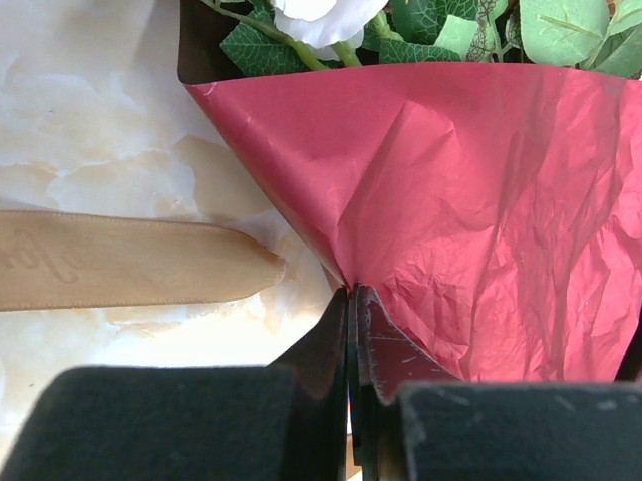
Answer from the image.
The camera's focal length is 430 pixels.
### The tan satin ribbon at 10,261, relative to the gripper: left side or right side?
Left.

